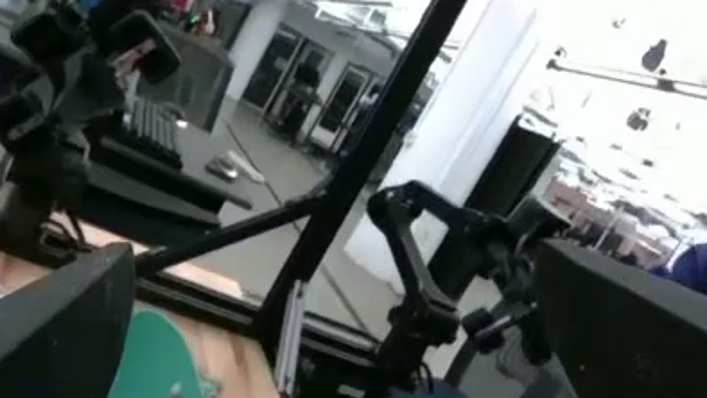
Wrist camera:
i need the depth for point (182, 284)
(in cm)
82.3 centimetres
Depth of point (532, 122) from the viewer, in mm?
4931 millimetres
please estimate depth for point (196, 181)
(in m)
1.224 metres
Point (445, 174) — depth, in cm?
464.2 centimetres
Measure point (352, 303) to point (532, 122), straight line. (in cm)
220.2 centimetres
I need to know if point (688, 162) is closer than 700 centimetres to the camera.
yes
